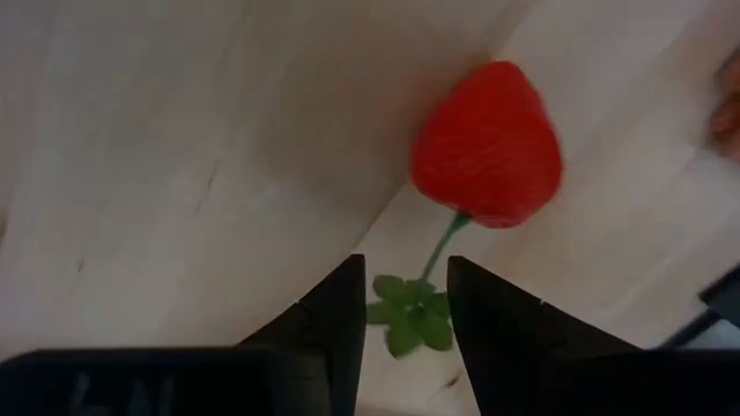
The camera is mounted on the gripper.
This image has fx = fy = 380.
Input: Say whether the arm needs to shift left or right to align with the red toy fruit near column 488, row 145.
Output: Going by the photo, right.
